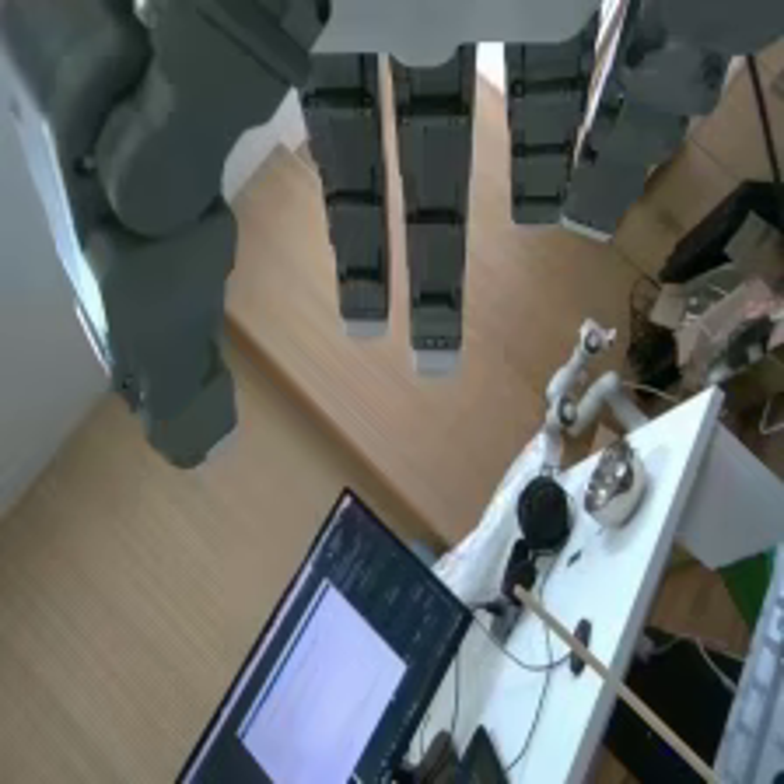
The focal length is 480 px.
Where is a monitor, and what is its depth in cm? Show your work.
Pixel: (337, 687)
Opposite edges: (260, 634), (415, 723)
Size in the image = √((415 - 260)² + (723 - 634)²) = 179 px
True size ≈ 32.9 cm
Depth = focal length × true size / size in the image = 480 × 32.9 / 179 = 88.2 cm
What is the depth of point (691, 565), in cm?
174.0
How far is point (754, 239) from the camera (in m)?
1.993
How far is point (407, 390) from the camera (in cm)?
272.3
